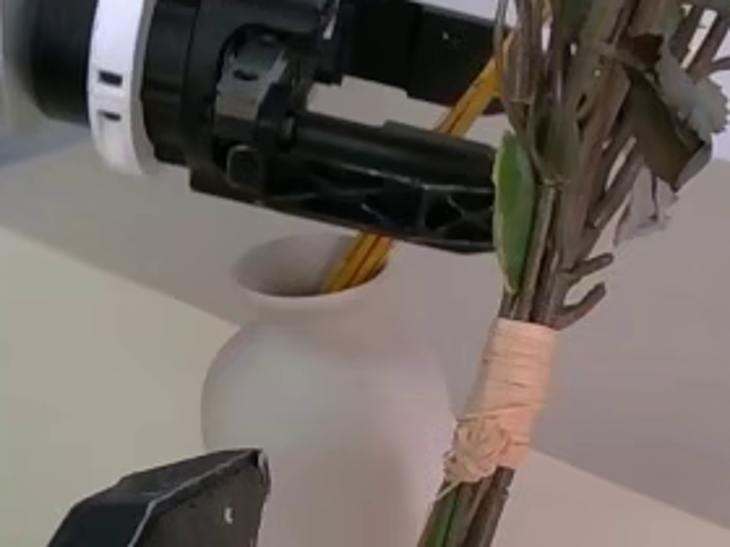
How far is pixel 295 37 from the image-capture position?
0.26m

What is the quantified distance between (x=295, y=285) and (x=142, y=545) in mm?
240

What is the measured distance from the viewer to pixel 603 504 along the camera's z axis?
41.4 cm

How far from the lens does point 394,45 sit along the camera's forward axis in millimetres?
301

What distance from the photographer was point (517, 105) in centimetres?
17.0

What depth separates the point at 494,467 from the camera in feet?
0.57

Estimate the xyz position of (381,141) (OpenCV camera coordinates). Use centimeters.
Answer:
(0.5, -3.2, 25.8)

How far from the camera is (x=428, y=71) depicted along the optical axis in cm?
30.2

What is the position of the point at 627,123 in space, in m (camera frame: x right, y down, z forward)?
(0.042, -0.024, 0.163)

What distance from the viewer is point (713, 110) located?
145mm

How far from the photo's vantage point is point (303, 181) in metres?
0.26

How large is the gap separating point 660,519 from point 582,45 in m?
0.29

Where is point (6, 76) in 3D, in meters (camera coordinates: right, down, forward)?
(-0.087, -0.048, 0.272)

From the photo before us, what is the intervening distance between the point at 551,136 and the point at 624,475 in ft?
0.97

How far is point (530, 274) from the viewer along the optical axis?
0.17m
